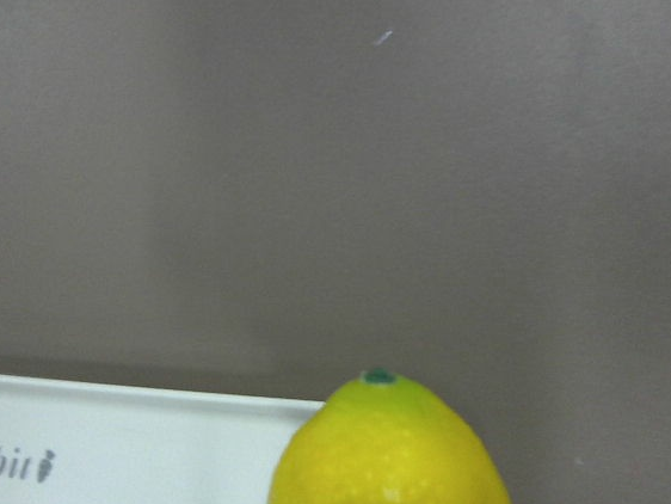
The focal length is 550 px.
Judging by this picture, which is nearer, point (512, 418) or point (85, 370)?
point (512, 418)

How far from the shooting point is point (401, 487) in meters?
0.13

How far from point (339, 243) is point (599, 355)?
0.396 ft

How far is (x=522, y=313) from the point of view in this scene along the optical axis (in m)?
0.24

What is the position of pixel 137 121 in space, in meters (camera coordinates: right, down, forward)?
(-0.098, -0.065, 0.274)

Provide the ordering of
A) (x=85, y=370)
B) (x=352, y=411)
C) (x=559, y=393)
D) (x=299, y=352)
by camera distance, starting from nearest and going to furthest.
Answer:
(x=352, y=411)
(x=559, y=393)
(x=299, y=352)
(x=85, y=370)

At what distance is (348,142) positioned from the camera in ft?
0.83

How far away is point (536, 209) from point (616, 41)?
7.8 cm

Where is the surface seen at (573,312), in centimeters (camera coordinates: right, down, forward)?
(10.1, 2.6, 23.3)

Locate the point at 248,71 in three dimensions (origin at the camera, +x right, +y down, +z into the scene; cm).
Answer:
(-4.1, -8.6, 26.4)

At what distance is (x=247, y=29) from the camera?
0.870 feet

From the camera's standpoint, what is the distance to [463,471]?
14.2cm

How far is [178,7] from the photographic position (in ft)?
0.90

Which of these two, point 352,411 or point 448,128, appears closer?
point 352,411

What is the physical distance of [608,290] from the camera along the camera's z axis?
23.0 cm

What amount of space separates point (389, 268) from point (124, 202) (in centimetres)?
13.6

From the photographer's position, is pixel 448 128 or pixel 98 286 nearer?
pixel 448 128

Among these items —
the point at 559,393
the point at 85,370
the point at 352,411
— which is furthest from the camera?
the point at 85,370

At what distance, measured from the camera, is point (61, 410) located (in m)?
0.27

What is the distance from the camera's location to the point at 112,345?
0.27 m

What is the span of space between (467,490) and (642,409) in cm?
12.8

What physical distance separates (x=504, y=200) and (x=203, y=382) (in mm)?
162

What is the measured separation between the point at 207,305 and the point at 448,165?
130 mm
